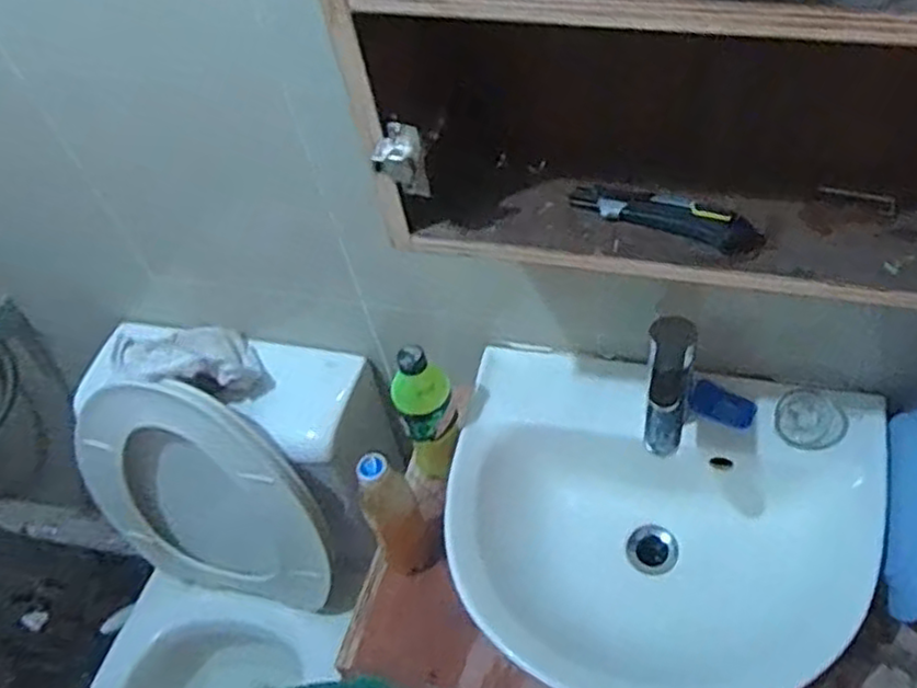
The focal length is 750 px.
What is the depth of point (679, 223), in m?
0.597
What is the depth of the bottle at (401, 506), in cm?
79.9
